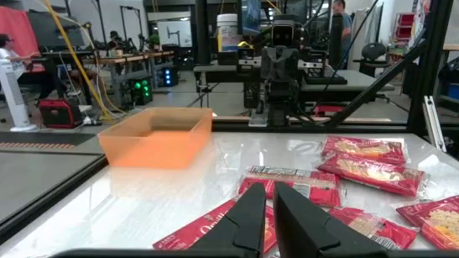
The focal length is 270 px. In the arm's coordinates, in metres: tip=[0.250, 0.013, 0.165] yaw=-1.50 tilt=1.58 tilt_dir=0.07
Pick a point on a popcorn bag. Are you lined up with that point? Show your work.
Popcorn bag: at (397, 179)
Going straight down, the gripper lands: below the image
Error right in the image ~ 0.244 m
Error up in the image ~ 0.319 m
Image right, in the arm's axes = (cos(yaw), sin(yaw)) = (cos(-1.50), sin(-1.50)) = (0.071, -0.997)
Image up, in the arm's axes = (-sin(yaw), cos(yaw)) = (0.997, 0.071)
Move = error right * image right + error up * image up = 0.244 * (0.071, -0.997) + 0.319 * (0.997, 0.071) = (0.335, -0.221) m
Goal = tip + move = (0.250, 0.013) + (0.335, -0.221) = (0.585, -0.208) m
Length of the move = sqrt(0.335**2 + (-0.221)**2) = 0.401 m
Lined up (within 0.02 m)? 0.401 >= 0.02, so no
